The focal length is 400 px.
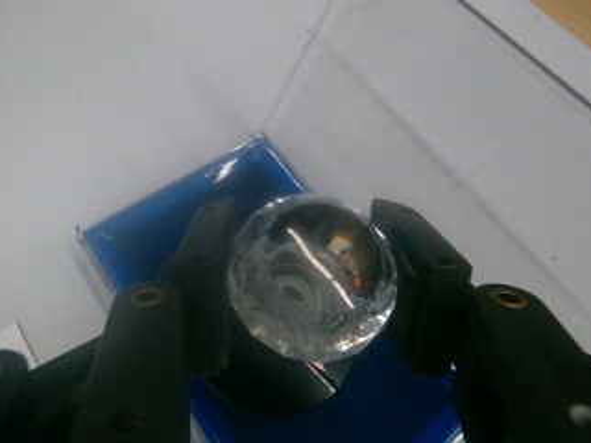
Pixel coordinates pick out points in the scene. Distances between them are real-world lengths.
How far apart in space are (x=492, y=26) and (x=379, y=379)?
0.235 meters

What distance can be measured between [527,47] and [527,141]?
0.077 m

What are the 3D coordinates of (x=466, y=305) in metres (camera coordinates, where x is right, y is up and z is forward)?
(0.032, -0.016, 0.077)

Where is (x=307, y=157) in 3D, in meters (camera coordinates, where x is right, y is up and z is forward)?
(0.005, 0.031, 0.194)

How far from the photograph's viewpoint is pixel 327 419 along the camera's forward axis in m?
0.133

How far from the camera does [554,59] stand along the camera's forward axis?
25.6 centimetres

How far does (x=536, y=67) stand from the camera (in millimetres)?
251

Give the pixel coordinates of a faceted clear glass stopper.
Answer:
(311, 275)

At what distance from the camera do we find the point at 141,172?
0.576 feet

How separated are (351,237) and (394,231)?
0.033 feet

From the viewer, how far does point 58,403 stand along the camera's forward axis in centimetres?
6.0

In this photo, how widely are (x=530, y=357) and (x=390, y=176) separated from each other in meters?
0.145

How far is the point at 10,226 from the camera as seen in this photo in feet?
0.510

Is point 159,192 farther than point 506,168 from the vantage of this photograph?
No

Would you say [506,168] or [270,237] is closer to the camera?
[270,237]

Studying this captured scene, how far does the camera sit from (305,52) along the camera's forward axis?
0.224 m

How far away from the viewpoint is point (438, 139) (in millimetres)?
213
